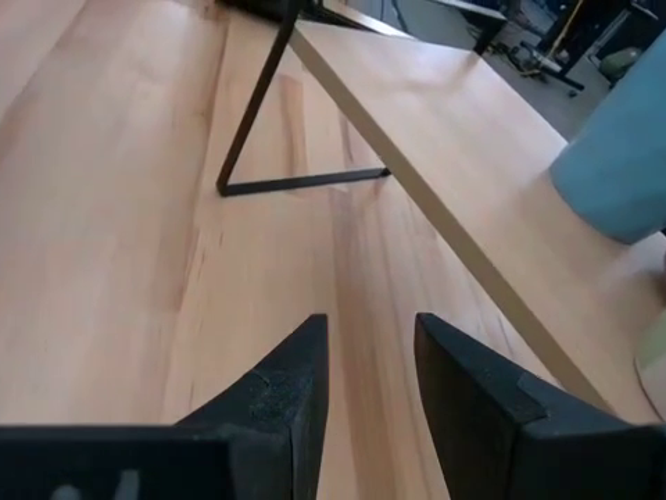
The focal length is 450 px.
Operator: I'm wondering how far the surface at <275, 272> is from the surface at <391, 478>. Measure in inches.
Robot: Just about 6.2in.
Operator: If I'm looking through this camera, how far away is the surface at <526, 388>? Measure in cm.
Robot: Roughly 6.8cm from the viewpoint.
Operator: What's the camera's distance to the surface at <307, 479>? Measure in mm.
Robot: Maybe 73mm.
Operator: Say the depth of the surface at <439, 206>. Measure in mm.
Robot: Depth: 211mm.
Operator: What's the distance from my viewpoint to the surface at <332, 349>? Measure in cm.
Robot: Around 31.2cm.
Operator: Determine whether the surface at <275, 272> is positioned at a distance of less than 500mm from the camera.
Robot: yes
